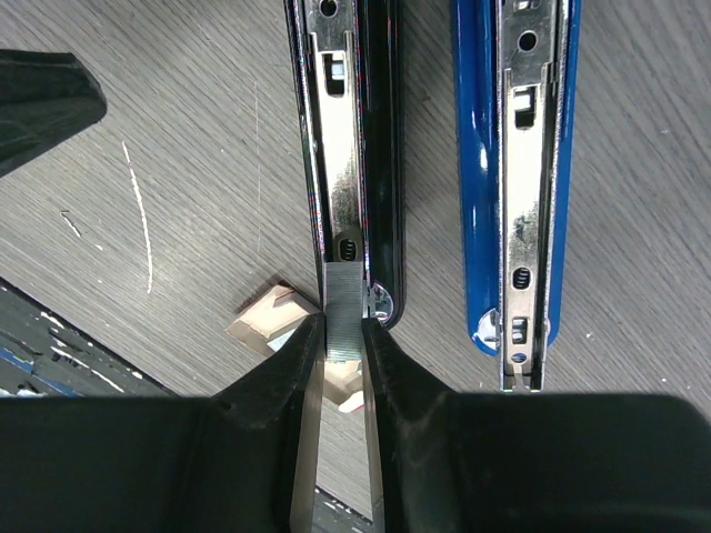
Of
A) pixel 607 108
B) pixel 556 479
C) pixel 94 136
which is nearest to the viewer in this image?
pixel 556 479

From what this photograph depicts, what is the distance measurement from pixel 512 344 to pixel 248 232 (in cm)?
11.4

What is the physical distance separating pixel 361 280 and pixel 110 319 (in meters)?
0.168

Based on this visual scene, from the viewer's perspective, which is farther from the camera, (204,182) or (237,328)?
(237,328)

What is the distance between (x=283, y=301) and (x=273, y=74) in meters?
0.094

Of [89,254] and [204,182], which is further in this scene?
[89,254]

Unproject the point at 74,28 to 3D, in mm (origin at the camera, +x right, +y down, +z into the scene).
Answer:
(-92, -81, 144)

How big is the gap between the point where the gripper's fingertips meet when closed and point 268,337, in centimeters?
8.3

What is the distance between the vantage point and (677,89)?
0.125m

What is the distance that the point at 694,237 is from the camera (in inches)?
5.97

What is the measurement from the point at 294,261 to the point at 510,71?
0.113m

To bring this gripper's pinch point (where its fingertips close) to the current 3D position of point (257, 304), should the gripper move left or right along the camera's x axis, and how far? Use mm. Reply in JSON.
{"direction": "left", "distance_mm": 40}

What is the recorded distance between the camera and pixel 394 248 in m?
0.166

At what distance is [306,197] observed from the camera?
16.9cm

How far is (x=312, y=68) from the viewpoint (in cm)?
11.4

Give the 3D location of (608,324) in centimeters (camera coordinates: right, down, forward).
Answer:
(10.8, 2.2, 18.1)

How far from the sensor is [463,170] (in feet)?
0.479

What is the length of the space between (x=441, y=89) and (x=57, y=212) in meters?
0.174

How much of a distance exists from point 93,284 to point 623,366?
10.12 inches

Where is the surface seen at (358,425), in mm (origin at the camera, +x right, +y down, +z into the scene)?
(5, 91, 256)

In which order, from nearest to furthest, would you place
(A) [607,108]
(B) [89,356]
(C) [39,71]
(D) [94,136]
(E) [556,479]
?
1. (E) [556,479]
2. (C) [39,71]
3. (A) [607,108]
4. (D) [94,136]
5. (B) [89,356]

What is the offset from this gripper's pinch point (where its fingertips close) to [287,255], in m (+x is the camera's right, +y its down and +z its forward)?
(-0.025, -0.025, 0.038)

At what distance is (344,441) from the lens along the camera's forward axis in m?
0.269

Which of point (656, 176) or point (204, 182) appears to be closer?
point (656, 176)

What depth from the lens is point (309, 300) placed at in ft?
0.659

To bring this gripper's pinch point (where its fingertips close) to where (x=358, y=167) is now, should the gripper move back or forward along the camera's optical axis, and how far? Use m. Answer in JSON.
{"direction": "back", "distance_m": 0.022}

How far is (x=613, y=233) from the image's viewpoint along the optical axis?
0.511 ft
